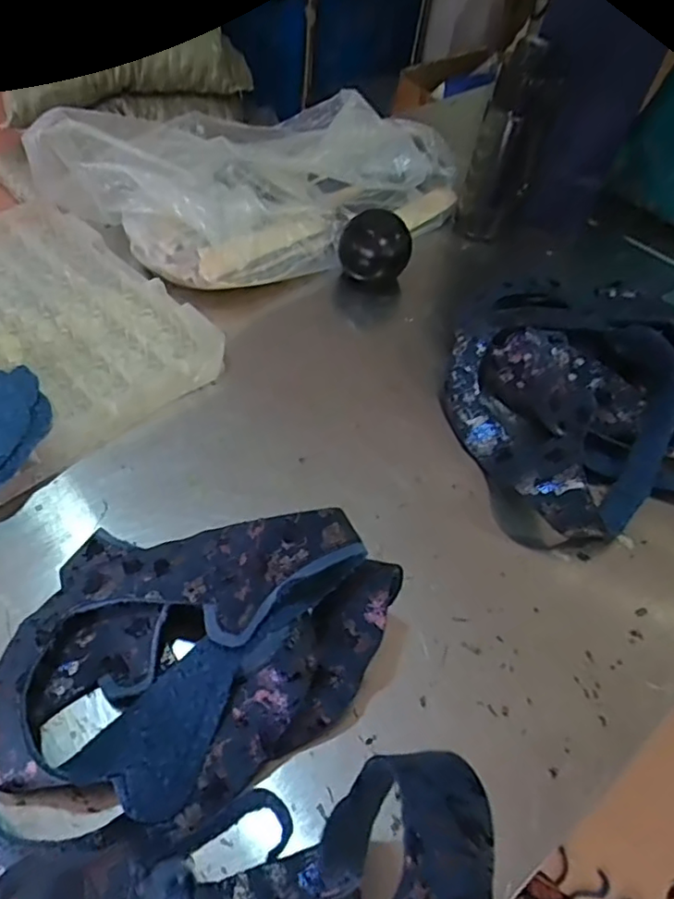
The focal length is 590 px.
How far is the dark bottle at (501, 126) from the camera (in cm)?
68.9
